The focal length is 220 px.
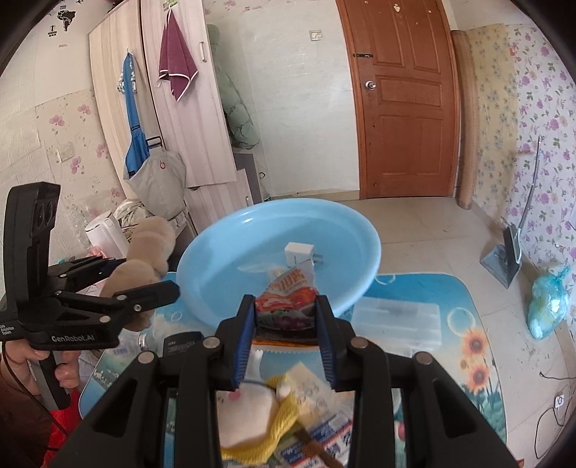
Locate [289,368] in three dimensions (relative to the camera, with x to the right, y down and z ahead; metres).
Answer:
(0.005, 0.141, 0.220)

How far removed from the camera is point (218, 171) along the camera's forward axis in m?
0.880

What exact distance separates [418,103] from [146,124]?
165.5 centimetres

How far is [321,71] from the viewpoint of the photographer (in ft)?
3.624

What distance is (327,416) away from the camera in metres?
0.150

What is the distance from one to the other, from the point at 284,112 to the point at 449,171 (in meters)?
1.370

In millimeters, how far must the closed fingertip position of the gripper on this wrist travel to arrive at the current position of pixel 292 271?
20

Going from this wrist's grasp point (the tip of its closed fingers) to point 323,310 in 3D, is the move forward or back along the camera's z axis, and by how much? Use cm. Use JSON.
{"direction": "back", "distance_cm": 3.0}

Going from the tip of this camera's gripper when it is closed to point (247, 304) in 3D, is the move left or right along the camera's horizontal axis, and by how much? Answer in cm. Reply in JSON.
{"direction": "left", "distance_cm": 2.0}

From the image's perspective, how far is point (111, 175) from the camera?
2.892 ft

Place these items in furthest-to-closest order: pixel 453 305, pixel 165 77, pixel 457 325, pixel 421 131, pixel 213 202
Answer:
pixel 421 131, pixel 213 202, pixel 165 77, pixel 453 305, pixel 457 325

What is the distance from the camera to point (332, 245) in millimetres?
323

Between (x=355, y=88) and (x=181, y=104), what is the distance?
108.7cm

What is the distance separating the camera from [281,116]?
1.330m

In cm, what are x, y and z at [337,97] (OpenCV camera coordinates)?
(34.8, -96.4, 120.8)

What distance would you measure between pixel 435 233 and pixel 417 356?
4.698ft

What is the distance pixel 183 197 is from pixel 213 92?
491mm

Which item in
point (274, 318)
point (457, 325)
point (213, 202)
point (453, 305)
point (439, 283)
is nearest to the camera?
point (274, 318)

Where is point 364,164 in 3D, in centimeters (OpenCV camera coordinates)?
(57.4, -57.5, 147.0)

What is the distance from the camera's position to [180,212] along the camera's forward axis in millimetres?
937

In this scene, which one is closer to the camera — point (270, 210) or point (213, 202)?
point (270, 210)

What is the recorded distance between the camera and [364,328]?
0.715 ft

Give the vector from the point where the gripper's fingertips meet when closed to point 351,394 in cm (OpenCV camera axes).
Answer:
(5.9, 10.2, 3.3)

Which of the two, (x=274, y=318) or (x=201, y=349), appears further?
(x=274, y=318)

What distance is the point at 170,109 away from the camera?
2.373ft

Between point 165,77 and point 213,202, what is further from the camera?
point 213,202

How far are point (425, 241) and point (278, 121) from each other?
1232mm
